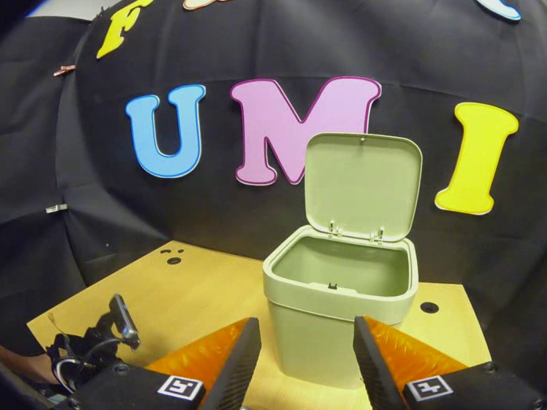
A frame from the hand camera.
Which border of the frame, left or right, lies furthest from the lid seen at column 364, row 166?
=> left
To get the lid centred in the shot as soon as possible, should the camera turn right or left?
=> right
